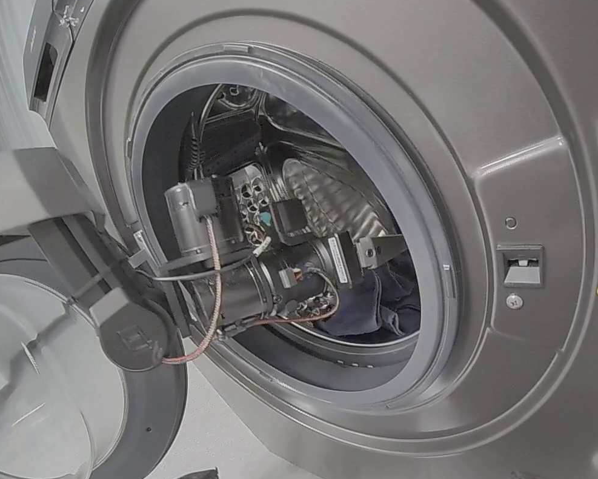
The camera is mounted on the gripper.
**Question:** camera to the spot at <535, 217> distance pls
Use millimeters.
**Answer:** about 113 millimeters

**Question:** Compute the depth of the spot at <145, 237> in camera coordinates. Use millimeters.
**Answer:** about 358 millimeters

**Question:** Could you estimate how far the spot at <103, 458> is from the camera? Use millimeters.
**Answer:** about 341 millimeters

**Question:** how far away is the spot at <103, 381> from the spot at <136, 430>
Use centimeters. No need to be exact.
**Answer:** about 9 centimeters

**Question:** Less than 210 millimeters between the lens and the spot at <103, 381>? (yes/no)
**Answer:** no

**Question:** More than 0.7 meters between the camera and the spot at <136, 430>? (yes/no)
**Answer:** no

